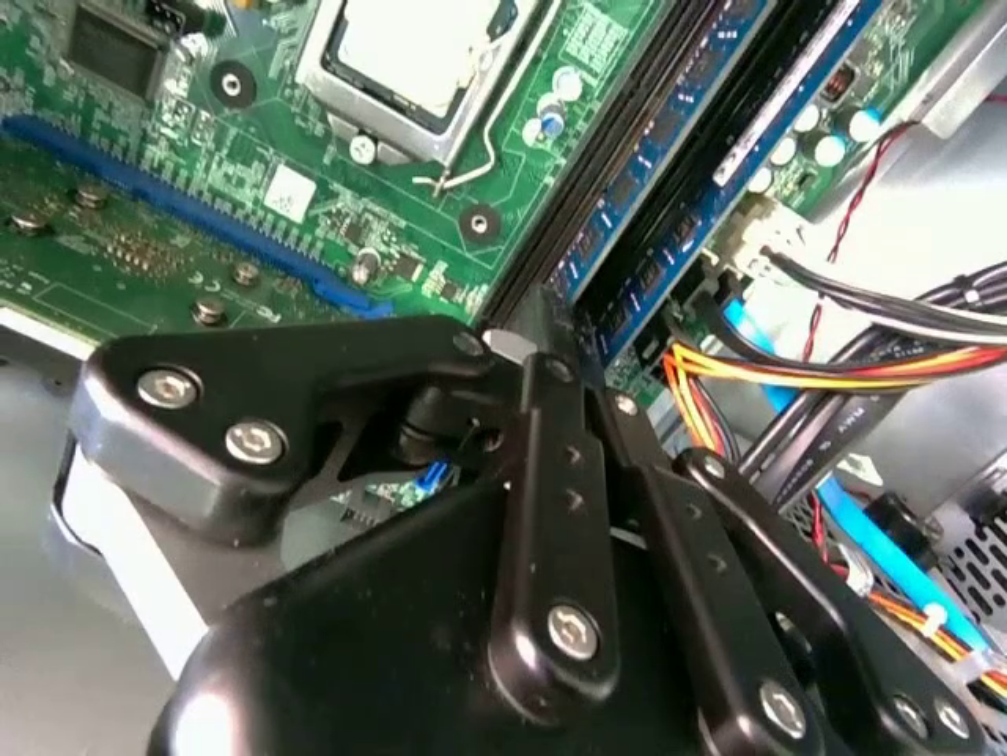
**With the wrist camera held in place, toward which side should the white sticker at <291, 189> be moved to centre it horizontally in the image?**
right

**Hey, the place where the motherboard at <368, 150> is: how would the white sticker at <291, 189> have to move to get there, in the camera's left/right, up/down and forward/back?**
right 0.9 inches; up 0.3 inches; back 0.3 inches

